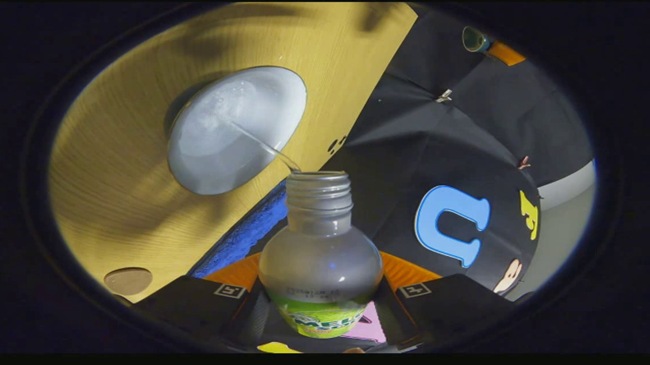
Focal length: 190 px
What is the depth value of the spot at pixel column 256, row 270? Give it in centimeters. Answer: 9.9 centimetres.
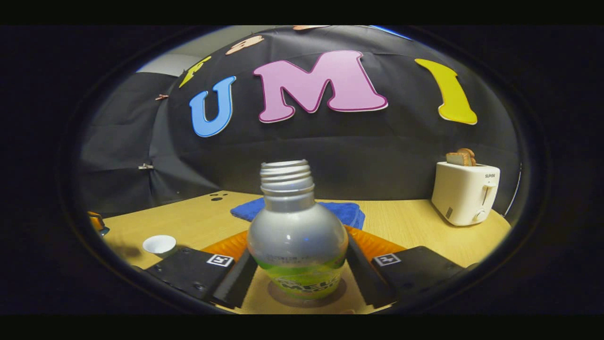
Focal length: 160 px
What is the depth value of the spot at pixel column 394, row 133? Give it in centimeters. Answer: 36.8 centimetres.
